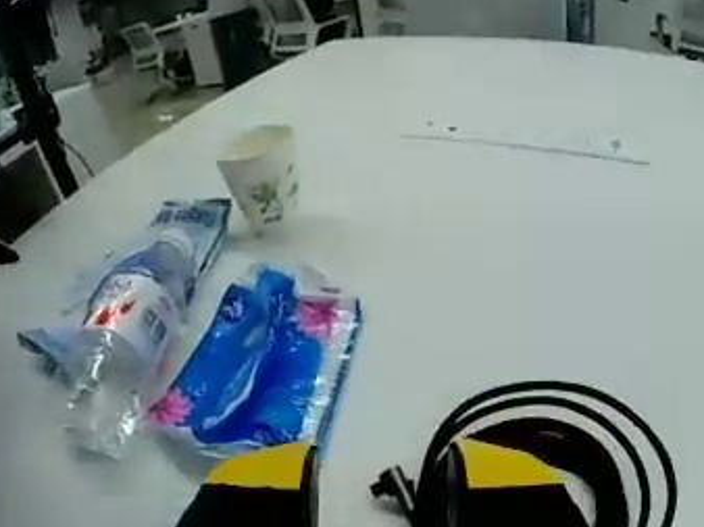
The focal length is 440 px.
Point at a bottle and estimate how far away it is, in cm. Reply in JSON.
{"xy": [134, 313], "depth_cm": 24.4}
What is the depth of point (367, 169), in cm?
45.5
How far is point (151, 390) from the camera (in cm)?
25.0
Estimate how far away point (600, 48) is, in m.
0.795
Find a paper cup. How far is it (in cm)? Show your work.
Position in the image: (259, 171)
Opposite edges: (230, 191), (295, 162)
Apparent size = √((295 − 230)² + (191 − 162)²) = 71 px
Physical size ≈ 6.0 cm
Depth = focal length × physical size ÷ apparent size = 440 × 6.0 ÷ 71 = 37.2 cm
